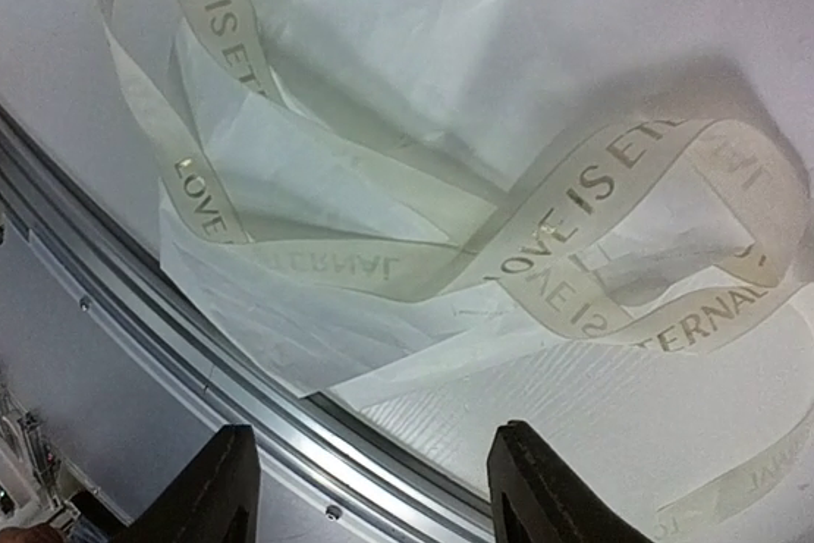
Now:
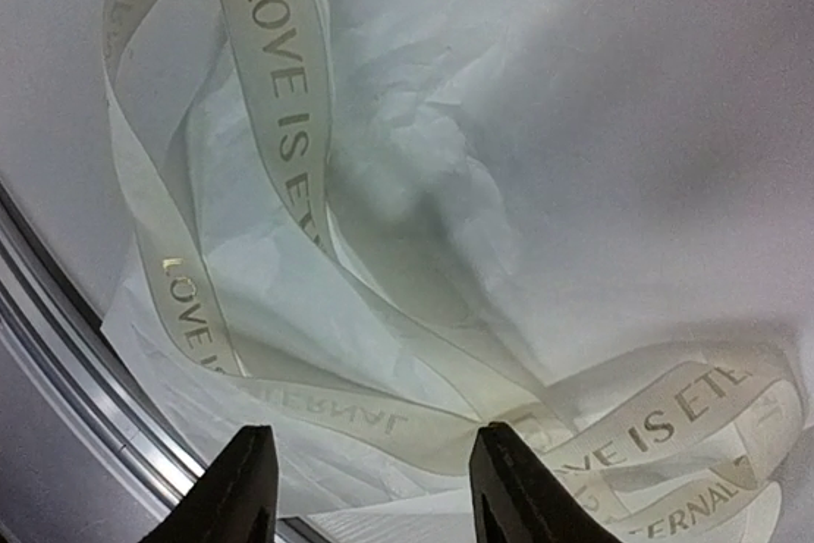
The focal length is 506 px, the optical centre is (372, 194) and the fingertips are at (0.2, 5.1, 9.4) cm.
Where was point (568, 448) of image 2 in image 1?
[512, 225]
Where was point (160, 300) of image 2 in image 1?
[178, 201]
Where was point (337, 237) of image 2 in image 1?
[284, 91]
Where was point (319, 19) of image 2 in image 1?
out of view
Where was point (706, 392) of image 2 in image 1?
[640, 138]
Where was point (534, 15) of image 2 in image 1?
out of view
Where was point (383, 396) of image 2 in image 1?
[371, 239]
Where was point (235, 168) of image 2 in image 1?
[207, 66]
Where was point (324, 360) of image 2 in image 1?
[315, 215]
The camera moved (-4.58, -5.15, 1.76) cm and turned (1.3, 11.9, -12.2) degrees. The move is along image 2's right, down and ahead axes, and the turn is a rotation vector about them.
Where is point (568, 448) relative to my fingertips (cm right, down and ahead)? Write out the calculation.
Match in image 1: (512, 225)
Lens distortion: too large to triangulate
Estimated depth ≈ 11.9 cm
Right of the camera ≈ 5.3 cm
Down from the camera ≈ 6.9 cm
From the fingertips = (right, down, depth) - fingertips = (5.3, 6.9, 11.9) - (0.2, 5.1, 9.4) = (5.1, 1.8, 2.5) cm
Is that point where the fingertips would close? no
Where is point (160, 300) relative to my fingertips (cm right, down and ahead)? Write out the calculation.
Match in image 1: (178, 201)
Lens distortion: large, but it mostly cancels out here
Without the rotation = (178, 201) rotated by (-1.3, -11.9, 12.2) degrees = (48, 156)
Shift in y = 156 - 300 = -144 px
Pixels from centre = 156 - 194 = -38 px
Depth = (focal length × move down - pixels from centre × move ahead) / shift = (506 × (-5.15) - (-38) × 1.76) / (-144) = (-2605.9 - (-66.88)) / (-144) = -2539.02 / (-144) = 17.6 cm
Right of the camera ≈ -7.9 cm
Down from the camera ≈ 4.0 cm
From the fingertips = (right, down, depth) - fingertips = (-7.9, 4.0, 17.6) - (0.2, 5.1, 9.4) = (-8.1, -1.1, 8.2) cm
Is that point where the fingertips would close? no
